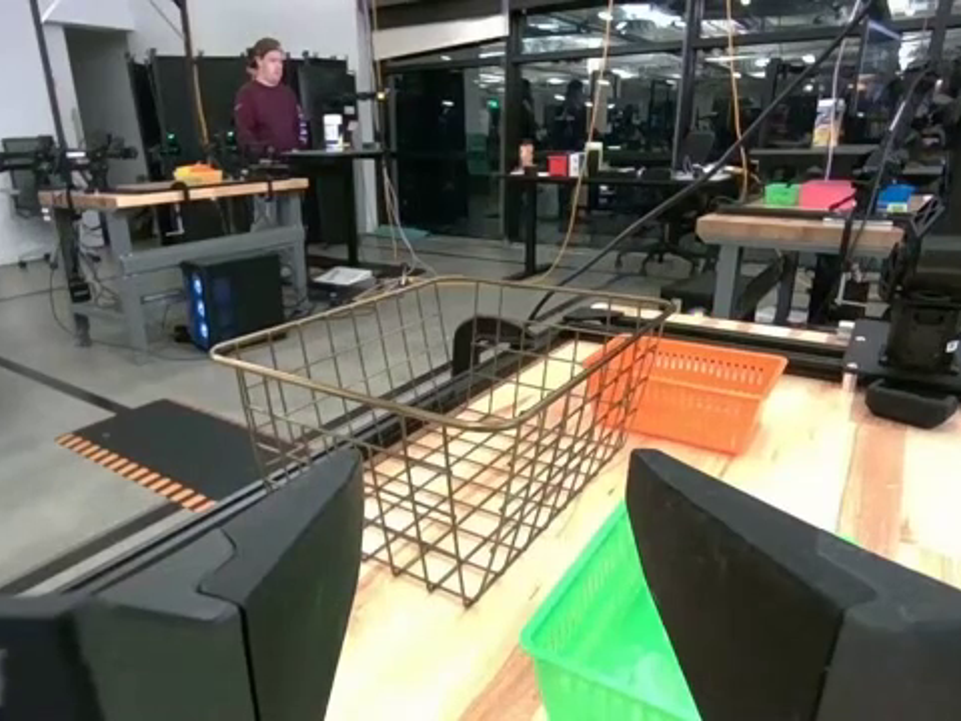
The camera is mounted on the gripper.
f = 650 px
From the wrist camera, does the green basket near <595, 641> show up left or right of the gripper?
A) right
B) left
A)
How far does the hand need to go straight ahead to be even with the green basket near <595, 641>?
A) 13.2 in
B) 6.1 in
C) 2.8 in
D) 28.7 in
B)
Self-check: in my camera frame, up or down to aim at the green basket near <595, 641>?
A) down
B) up
A)
